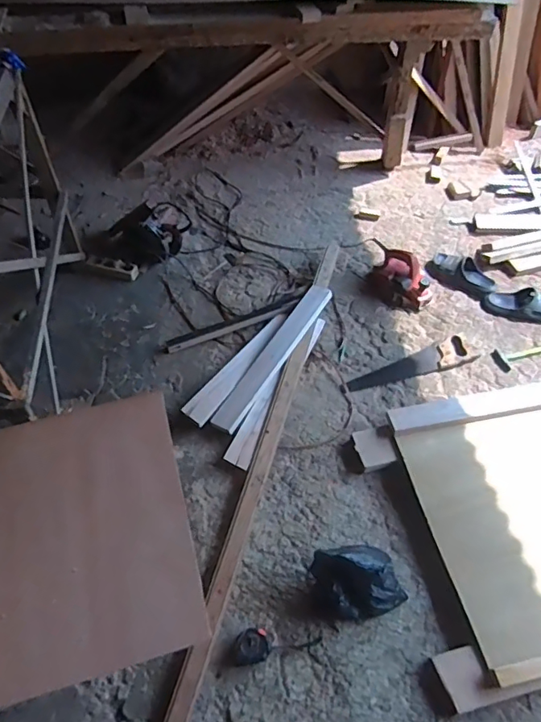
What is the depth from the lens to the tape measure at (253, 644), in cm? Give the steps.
Opposite edges: (231, 648), (271, 648)
True span across the view ≈ 9.5 cm
Apparent span = 271 − 231 = 40 px
Focal length ≈ 510 px
Depth = focal length × true span ÷ apparent span = 510 × 9.5 ÷ 40 = 121.1 cm
